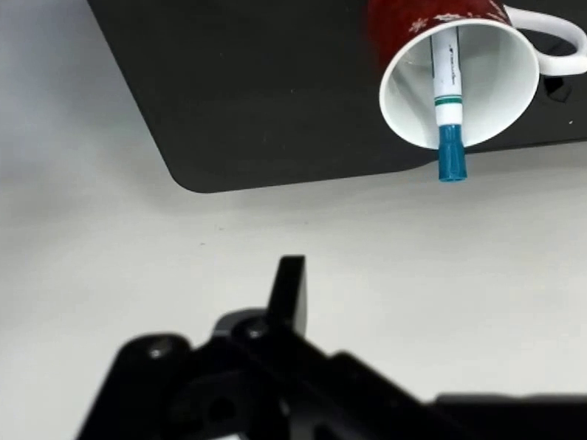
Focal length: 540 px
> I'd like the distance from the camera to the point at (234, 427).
I'd say 11.9 centimetres.
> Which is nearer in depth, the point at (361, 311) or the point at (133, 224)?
The point at (361, 311).
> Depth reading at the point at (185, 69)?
That's 40.0 centimetres.
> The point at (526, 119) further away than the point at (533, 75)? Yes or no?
Yes.
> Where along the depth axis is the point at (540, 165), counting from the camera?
Depth: 55.3 centimetres.
